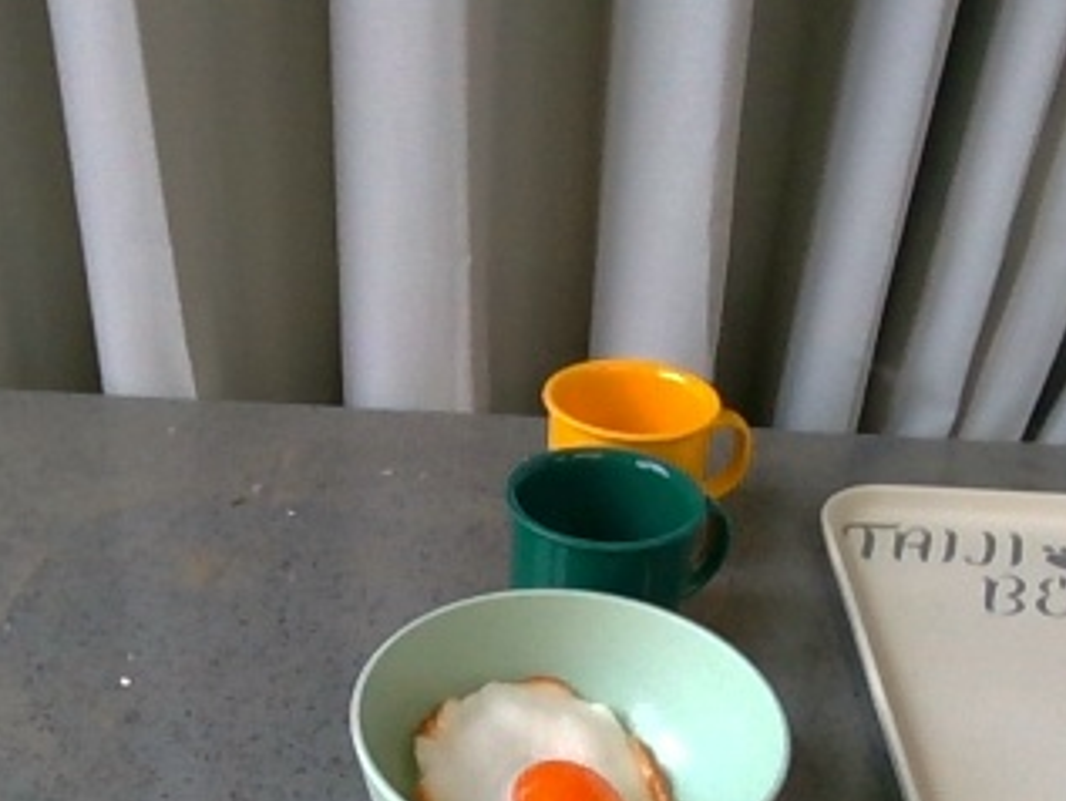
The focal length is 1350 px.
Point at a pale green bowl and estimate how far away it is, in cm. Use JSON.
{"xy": [687, 694], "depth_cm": 43.7}
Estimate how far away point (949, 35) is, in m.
0.596
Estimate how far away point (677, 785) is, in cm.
43.5
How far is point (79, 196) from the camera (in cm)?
65.3
